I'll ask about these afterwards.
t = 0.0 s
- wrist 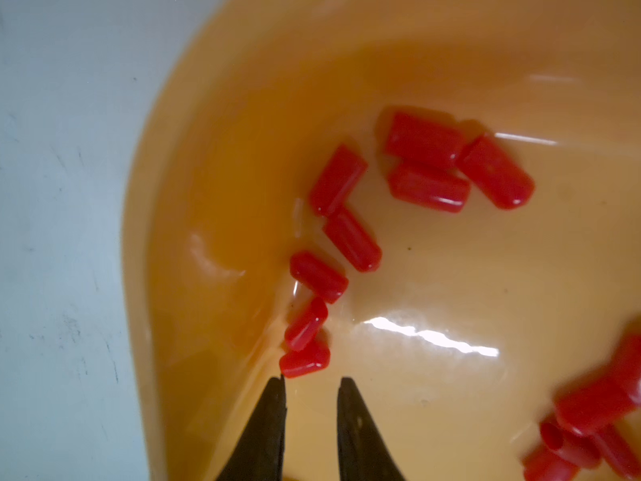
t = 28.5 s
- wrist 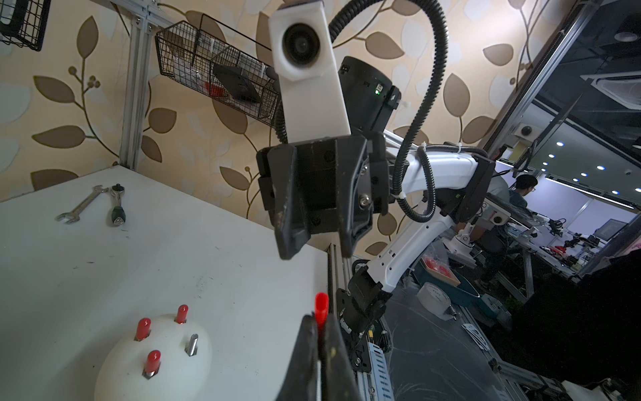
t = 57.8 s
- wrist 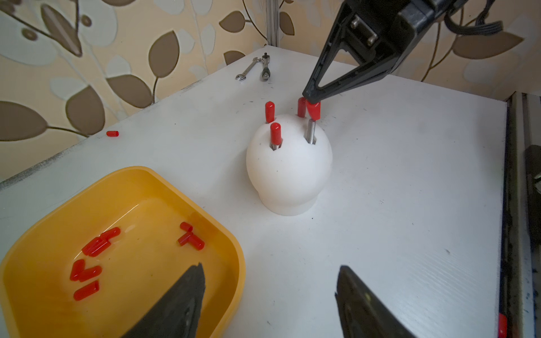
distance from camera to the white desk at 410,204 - 279 mm
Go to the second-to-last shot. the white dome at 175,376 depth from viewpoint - 248 mm
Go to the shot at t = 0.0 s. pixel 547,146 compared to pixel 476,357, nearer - pixel 547,146
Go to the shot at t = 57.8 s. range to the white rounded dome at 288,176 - 214 mm
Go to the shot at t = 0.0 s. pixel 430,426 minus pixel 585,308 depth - 32 mm
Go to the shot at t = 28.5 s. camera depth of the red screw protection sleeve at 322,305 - 91 mm
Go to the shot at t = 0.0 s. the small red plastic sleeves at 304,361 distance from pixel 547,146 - 116 mm
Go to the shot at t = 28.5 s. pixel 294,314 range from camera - 507 mm
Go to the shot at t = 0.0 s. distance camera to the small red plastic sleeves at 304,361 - 122 mm
